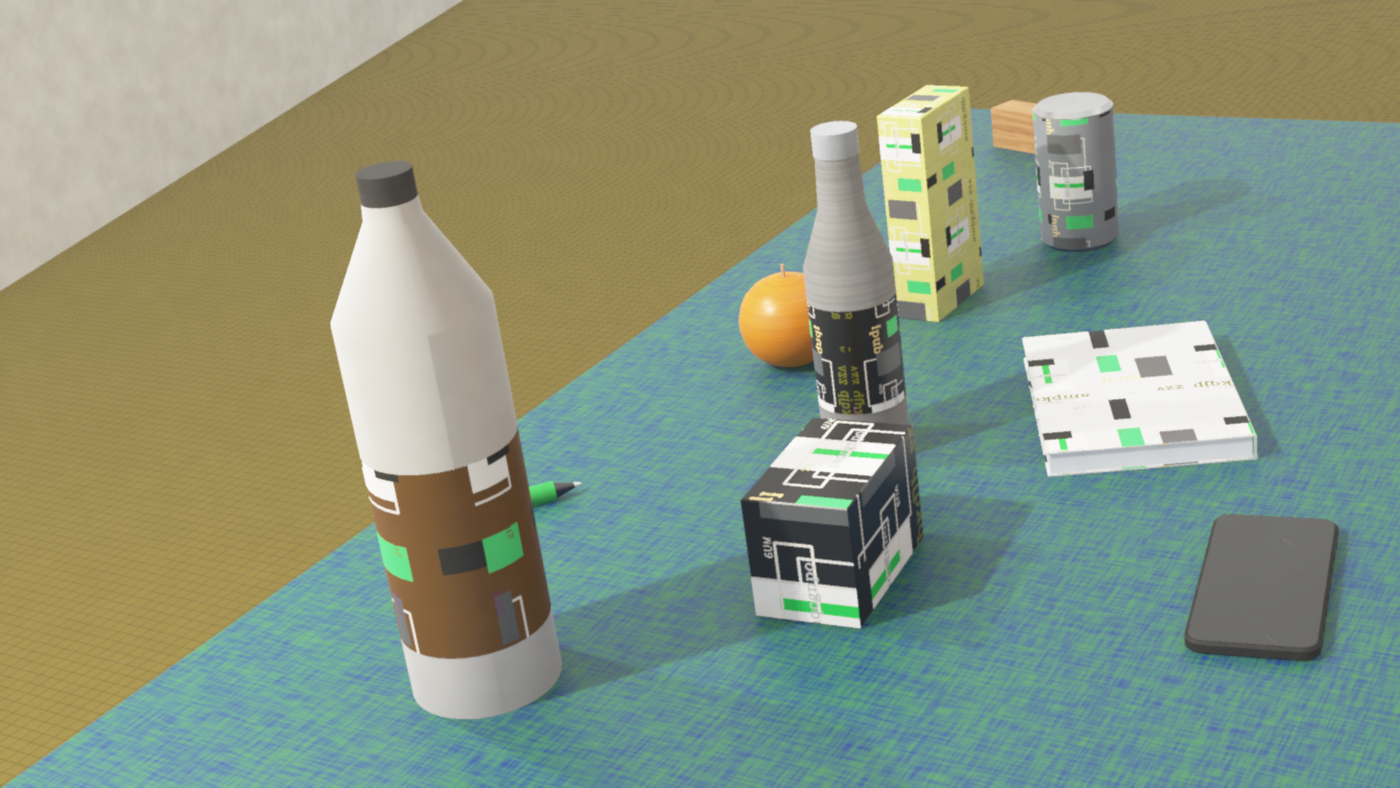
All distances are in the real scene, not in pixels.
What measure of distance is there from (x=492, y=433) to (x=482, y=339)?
53mm

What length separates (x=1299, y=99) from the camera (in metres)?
4.116

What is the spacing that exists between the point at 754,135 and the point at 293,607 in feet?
10.717

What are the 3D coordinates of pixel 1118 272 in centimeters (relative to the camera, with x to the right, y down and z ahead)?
(34.2, -9.9, 158.3)

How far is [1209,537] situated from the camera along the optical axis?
1158 mm

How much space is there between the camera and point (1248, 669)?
103.8 cm

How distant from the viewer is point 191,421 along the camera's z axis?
3287mm

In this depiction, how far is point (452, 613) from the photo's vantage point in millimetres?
1067

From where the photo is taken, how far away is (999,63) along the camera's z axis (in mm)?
4691

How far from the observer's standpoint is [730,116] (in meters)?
4.575

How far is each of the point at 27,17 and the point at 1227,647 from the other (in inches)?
145.40

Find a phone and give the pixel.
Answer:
(1263, 588)

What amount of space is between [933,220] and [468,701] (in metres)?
0.604

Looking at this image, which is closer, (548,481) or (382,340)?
(382,340)

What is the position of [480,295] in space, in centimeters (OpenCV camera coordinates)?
(-11.6, -5.2, 102.8)

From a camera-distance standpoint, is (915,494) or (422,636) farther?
(915,494)

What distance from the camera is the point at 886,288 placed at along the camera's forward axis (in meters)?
1.277

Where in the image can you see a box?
(833, 521)

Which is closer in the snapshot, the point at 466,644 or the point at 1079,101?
the point at 466,644
